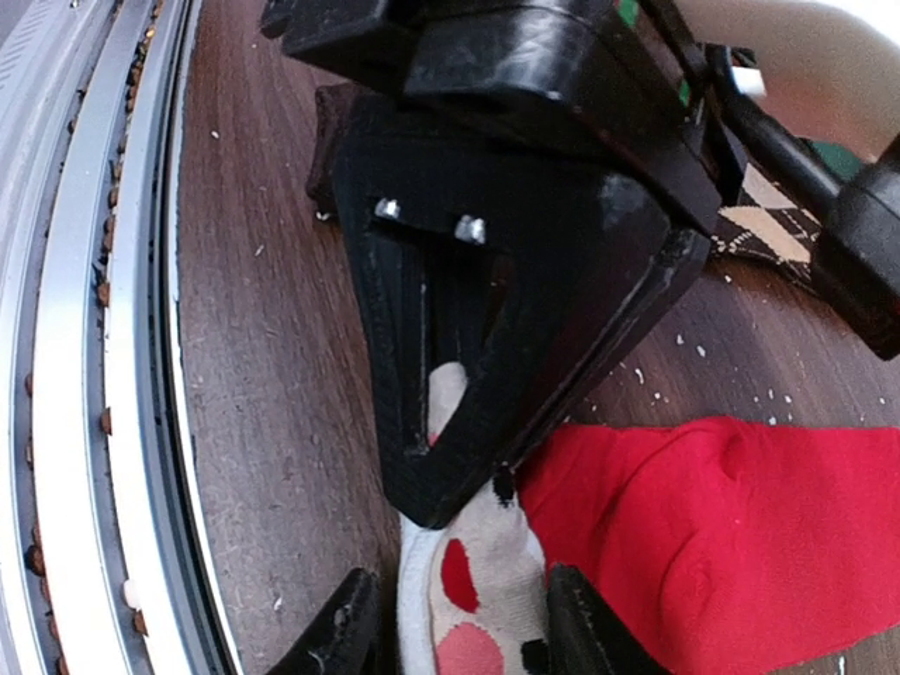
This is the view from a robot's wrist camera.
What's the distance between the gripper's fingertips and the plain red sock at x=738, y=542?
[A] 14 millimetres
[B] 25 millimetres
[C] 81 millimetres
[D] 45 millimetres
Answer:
[C] 81 millimetres
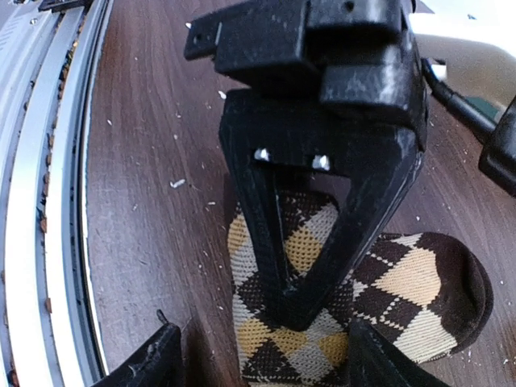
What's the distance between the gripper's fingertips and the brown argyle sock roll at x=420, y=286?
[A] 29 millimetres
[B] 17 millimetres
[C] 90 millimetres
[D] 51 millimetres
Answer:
[C] 90 millimetres
